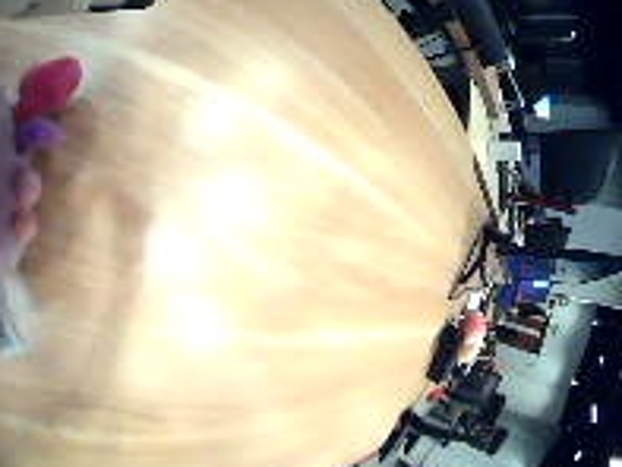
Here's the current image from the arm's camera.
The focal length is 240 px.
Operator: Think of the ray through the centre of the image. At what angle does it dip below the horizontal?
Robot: Approx. 50 deg
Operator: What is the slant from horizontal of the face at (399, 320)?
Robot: Approx. 0 deg
